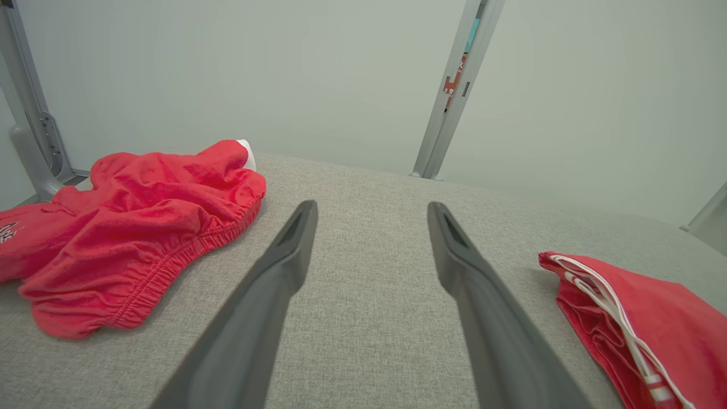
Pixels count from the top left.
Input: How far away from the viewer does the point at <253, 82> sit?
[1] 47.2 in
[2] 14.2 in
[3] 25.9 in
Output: 3
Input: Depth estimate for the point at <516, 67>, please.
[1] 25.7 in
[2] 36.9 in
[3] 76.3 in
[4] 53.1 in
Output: 1
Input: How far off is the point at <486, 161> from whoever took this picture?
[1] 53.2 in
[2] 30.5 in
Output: 2
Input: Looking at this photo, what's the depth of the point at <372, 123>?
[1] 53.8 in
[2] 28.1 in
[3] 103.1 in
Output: 2
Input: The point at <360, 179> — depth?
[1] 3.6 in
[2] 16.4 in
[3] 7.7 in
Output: 2
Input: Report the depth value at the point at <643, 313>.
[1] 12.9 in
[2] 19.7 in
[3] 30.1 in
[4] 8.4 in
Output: 4
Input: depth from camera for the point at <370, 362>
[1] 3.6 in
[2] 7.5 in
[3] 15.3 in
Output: 2
